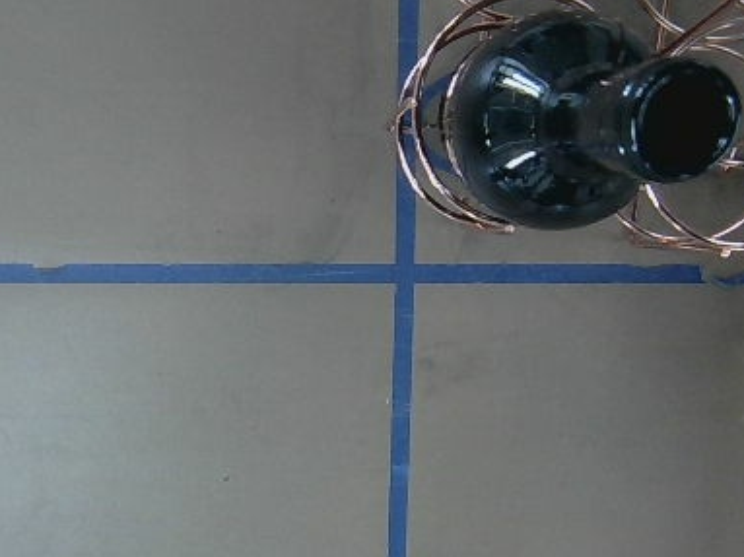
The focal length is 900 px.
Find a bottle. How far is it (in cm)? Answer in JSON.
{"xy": [564, 111], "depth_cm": 25.6}
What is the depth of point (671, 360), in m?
0.47
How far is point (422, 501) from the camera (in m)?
0.48
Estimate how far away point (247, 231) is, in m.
0.46
